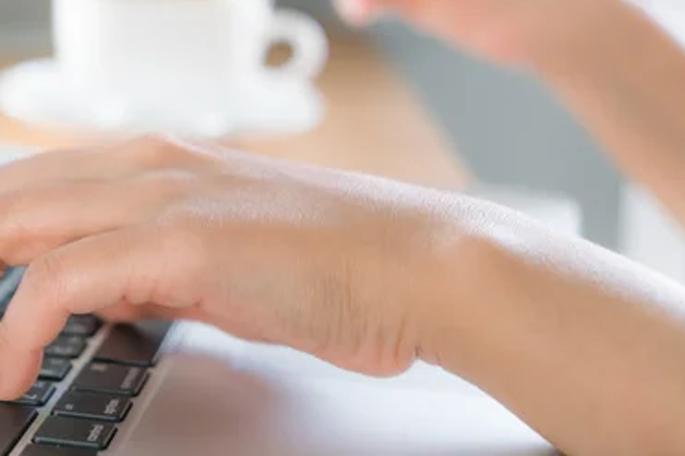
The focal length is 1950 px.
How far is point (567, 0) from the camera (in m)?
0.738
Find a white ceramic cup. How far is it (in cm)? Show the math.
Position in the image: (174, 39)
Endpoints: (52, 32), (325, 47)
Span in the image = sqrt((325 - 52)^2 + (47 - 32)^2) = 273 px
Physical span: about 10.9 cm
Distance from the camera = focal length * physical span / span in the image = 1950 * 10.9 / 273 = 77.9 cm
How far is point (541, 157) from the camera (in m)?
0.898
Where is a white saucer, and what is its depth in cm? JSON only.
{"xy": [113, 115], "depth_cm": 76.7}
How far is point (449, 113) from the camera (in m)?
1.011
